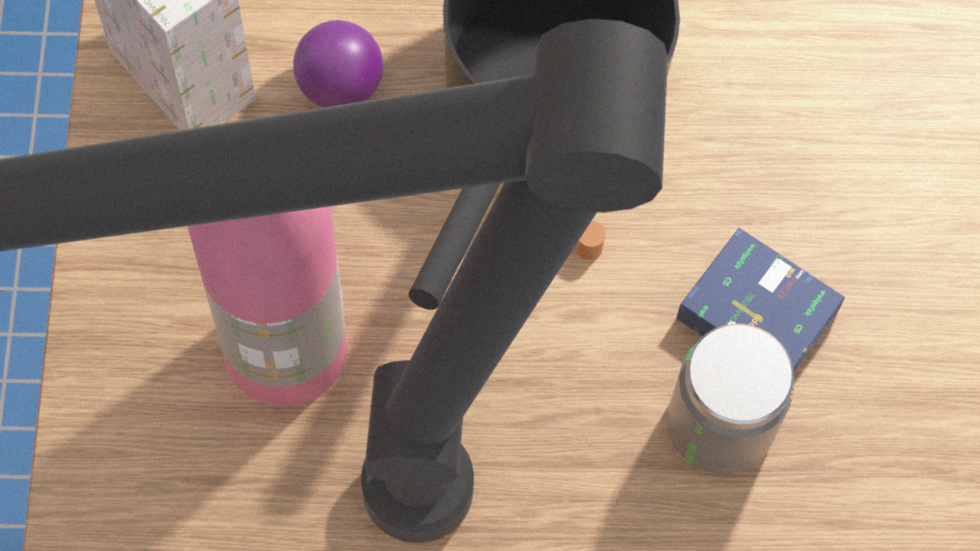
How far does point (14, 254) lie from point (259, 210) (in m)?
1.597

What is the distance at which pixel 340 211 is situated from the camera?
145.3cm

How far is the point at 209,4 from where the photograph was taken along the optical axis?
133.5 centimetres

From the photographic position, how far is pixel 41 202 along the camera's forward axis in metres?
0.936

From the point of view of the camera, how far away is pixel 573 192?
0.851 metres

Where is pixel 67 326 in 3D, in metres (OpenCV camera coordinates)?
(-0.301, 0.036, 1.412)

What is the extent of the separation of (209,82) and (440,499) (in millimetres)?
345

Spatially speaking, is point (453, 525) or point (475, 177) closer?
point (475, 177)

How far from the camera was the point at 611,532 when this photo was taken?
1.361 m

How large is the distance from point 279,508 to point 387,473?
156mm

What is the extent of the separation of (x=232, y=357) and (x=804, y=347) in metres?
0.398

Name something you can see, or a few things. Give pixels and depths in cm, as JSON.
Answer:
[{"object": "ball", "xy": [338, 63], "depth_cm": 143.1}, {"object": "jar", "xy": [730, 399], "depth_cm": 129.1}]

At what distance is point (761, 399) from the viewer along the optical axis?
129.1 centimetres

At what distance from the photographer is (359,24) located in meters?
1.517

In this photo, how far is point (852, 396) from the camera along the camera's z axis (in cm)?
140.5

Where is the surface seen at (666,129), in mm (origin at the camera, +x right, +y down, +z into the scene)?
(133, -110, 1487)

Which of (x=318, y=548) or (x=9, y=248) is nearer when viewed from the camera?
(x=9, y=248)

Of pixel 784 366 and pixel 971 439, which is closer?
pixel 784 366
